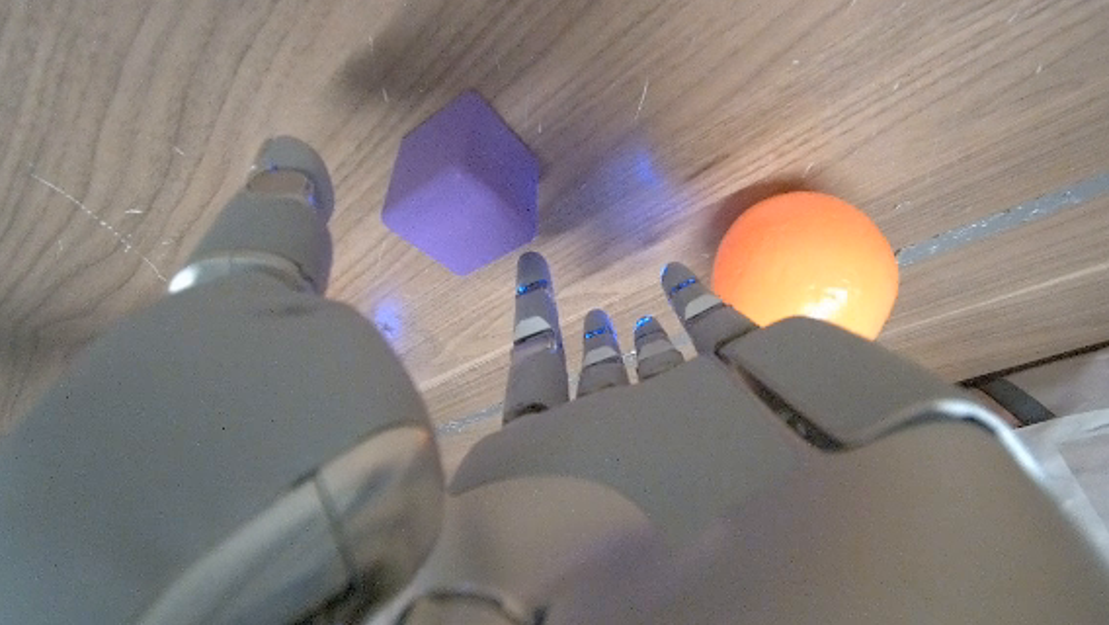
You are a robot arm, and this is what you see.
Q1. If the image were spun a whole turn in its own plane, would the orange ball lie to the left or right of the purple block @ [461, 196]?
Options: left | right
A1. right

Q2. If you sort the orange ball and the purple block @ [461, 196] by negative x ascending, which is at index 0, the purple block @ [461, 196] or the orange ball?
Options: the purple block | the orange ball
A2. the orange ball

